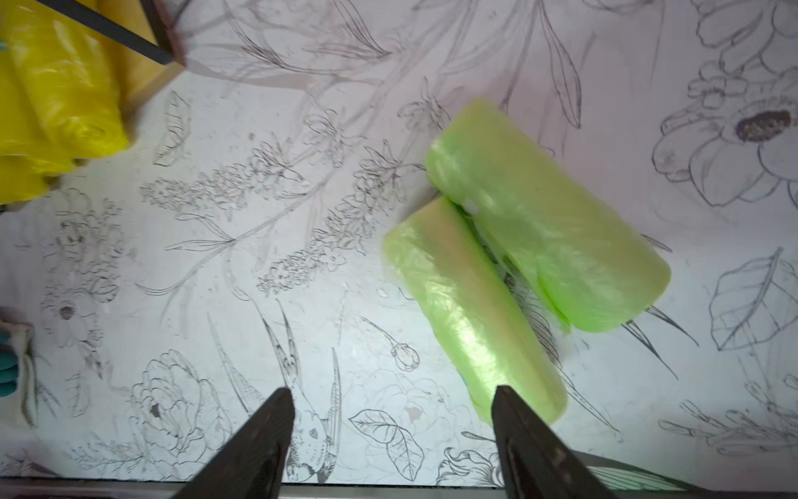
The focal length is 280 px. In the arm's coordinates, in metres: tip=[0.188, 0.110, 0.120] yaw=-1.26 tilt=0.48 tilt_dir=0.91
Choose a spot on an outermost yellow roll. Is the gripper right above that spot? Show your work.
Outermost yellow roll: at (62, 65)
Spot straight below the gripper: (429, 326)
Gap right in the image ≈ -0.279 m
Gap up in the image ≈ 0.166 m
Image right, in the arm's axes = (cos(yaw), sin(yaw)) = (cos(-1.26), sin(-1.26)) = (0.306, -0.952)
Image up, in the arm's axes = (-sin(yaw), cos(yaw)) = (0.952, 0.306)
Move = gap right × image right + gap up × image up = -0.279 × (0.306, -0.952) + 0.166 × (0.952, 0.306) = (0.073, 0.316) m
Target = tip + move = (0.188, 0.110) + (0.073, 0.316) = (0.261, 0.426) m
Distance to move = √(0.073² + 0.316²) = 0.324 m
Lined up (within 0.02 m)? 0.324 ≥ 0.02, so no
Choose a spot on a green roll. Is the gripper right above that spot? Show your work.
Green roll: at (597, 274)
Spot straight below the gripper: (429, 326)
Gap right in the image ≈ 0.085 m
Gap up in the image ≈ 0.035 m
Image right, in the arm's axes = (cos(yaw), sin(yaw)) = (cos(-1.26), sin(-1.26)) = (0.306, -0.952)
Image up, in the arm's axes = (-sin(yaw), cos(yaw)) = (0.952, 0.306)
Move = gap right × image right + gap up × image up = 0.085 × (0.306, -0.952) + 0.035 × (0.952, 0.306) = (0.059, -0.070) m
Target = tip + move = (0.188, 0.110) + (0.059, -0.070) = (0.247, 0.040) m
Distance to move = √(0.059² + (-0.070)²) = 0.092 m
Lined up (within 0.02 m)? 0.092 ≥ 0.02, so no
